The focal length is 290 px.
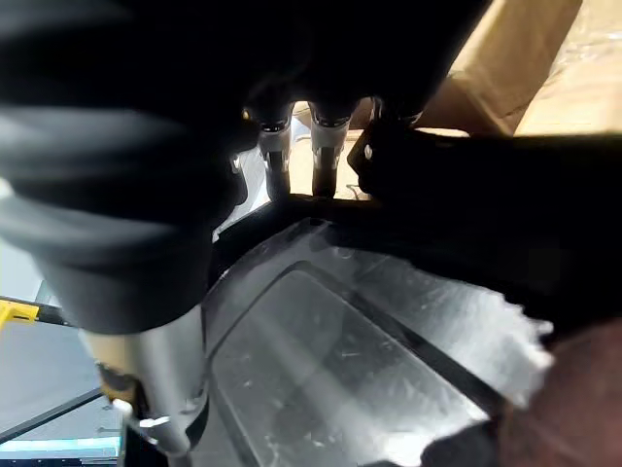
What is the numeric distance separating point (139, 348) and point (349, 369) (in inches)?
2.76

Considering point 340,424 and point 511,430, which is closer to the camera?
point 511,430

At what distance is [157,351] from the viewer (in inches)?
2.63

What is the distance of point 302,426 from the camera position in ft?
0.330

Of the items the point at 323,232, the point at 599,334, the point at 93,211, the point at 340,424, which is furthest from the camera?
the point at 323,232

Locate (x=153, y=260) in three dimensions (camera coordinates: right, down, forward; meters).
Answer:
(-0.027, 0.003, 0.054)

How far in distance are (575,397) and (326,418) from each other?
0.223ft

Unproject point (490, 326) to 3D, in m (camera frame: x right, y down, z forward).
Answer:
(0.057, 0.025, 0.089)

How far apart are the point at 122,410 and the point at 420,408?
0.083 meters

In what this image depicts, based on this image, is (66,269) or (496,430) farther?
(496,430)

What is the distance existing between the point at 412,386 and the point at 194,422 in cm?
6.7

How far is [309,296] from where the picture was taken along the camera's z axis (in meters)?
0.130

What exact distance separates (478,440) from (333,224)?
94 mm

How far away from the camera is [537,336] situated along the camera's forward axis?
0.267ft

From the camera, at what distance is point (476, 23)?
5.8 cm

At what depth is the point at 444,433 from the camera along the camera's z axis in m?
0.081

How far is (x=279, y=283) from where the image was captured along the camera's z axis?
5.62 inches

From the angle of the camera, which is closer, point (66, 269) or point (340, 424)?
point (66, 269)

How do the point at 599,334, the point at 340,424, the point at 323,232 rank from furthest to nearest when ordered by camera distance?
the point at 323,232
the point at 340,424
the point at 599,334

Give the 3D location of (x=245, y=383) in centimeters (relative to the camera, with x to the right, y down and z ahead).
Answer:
(-2.3, 5.7, 12.0)

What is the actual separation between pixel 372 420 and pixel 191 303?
0.067m

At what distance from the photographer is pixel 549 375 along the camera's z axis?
0.074m

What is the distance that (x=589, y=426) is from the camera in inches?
2.40
